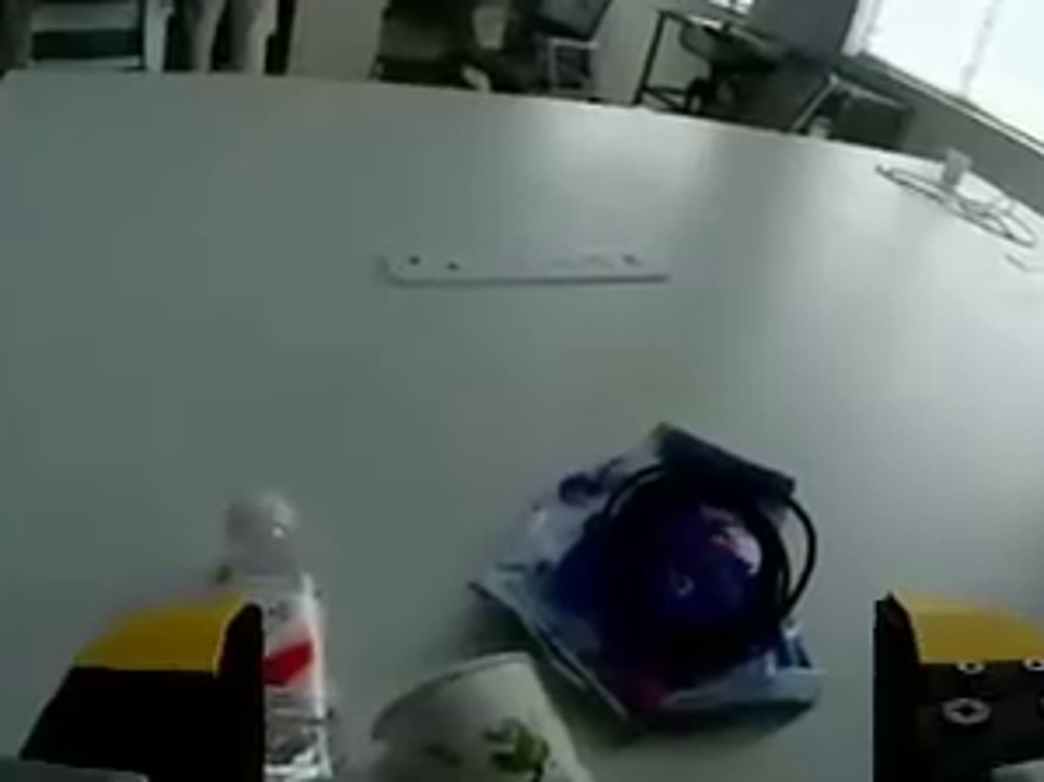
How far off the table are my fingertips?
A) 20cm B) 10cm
A
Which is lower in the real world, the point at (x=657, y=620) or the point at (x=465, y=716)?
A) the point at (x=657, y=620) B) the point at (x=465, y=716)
A
